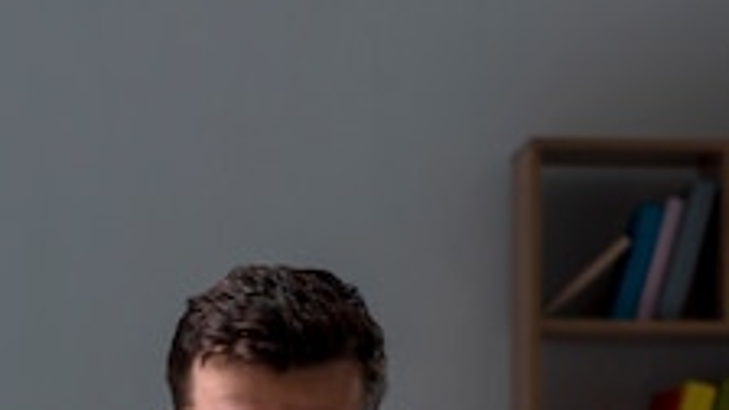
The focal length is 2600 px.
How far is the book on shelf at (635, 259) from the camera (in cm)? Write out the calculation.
Opposite edges: (646, 201), (632, 320)
True span ≈ 21.7 cm
Span in pixels = sqrt((646 - 632)^2 + (320 - 201)^2) = 120 px
Depth = focal length * true span / span in pixels = 2600 * 21.7 / 120 = 470.2 cm
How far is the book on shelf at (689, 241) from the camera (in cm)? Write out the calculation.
Opposite edges: (706, 178), (669, 318)
True span ≈ 26.3 cm
Span in pixels = sqrt((706 - 669)^2 + (318 - 178)^2) = 145 px
Depth = focal length * true span / span in pixels = 2600 * 26.3 / 145 = 471.6 cm
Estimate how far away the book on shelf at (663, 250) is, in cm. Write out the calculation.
Opposite edges: (678, 196), (643, 321)
True span ≈ 23.5 cm
Span in pixels = sqrt((678 - 643)^2 + (321 - 196)^2) = 130 px
Depth = focal length * true span / span in pixels = 2600 * 23.5 / 130 = 470.0 cm
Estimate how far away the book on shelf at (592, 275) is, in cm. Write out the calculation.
Opposite edges: (545, 316), (630, 238)
True span ≈ 21.0 cm
Span in pixels = sqrt((630 - 545)^2 + (316 - 238)^2) = 115 px
Depth = focal length * true span / span in pixels = 2600 * 21.0 / 115 = 474.8 cm
